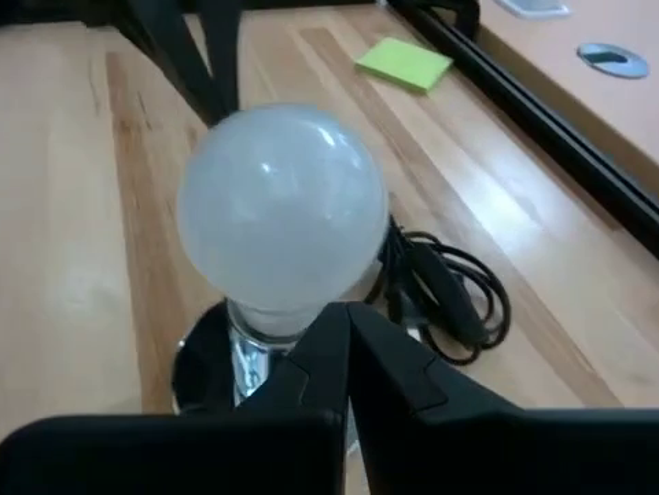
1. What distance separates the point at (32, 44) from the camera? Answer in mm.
402 mm
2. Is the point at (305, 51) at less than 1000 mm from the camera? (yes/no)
yes
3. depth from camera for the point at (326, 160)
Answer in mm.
135 mm
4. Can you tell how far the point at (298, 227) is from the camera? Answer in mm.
130 mm
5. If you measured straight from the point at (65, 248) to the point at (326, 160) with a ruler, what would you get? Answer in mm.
201 mm
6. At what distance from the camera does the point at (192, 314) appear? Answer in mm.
242 mm
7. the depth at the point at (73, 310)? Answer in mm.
235 mm
